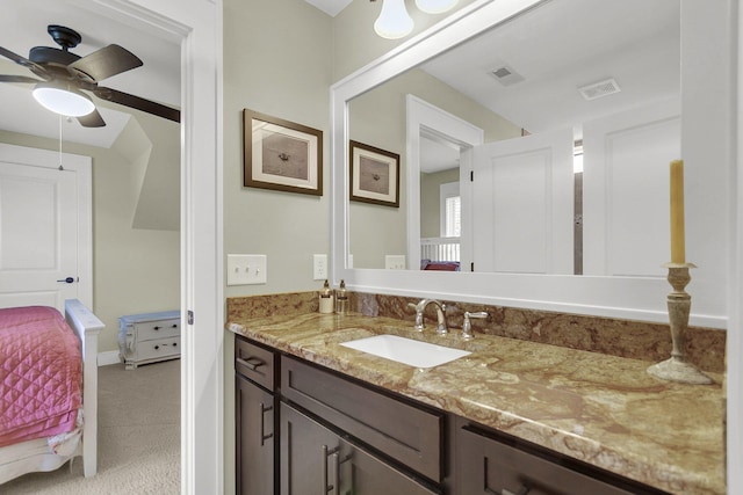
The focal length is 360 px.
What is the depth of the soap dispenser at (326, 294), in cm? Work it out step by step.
Opposite edges: (326, 279), (326, 313)
Actual span ≈ 16.4 cm
Apparent span = 313 - 279 = 34 px
Depth = focal length · actual span / apparent span = 360 · 16.4 / 34 = 173.6 cm
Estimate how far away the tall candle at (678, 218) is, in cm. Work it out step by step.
Opposite edges: (676, 159), (678, 265)
Actual span ≈ 22.2 cm
Apparent span = √((678 - 676)² + (265 - 159)²) = 106 px
Depth = focal length · actual span / apparent span = 360 · 22.2 / 106 = 75.4 cm
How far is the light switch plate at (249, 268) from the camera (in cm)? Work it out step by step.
Opposite edges: (226, 269), (267, 269)
Actual span ≈ 17.2 cm
Apparent span = 267 - 226 = 41 px
Depth = focal length · actual span / apparent span = 360 · 17.2 / 41 = 151.0 cm
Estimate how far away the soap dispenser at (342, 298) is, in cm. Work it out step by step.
Opposite edges: (342, 279), (342, 314)
Actual span ≈ 16.6 cm
Apparent span = 314 - 279 = 35 px
Depth = focal length · actual span / apparent span = 360 · 16.6 / 35 = 170.7 cm
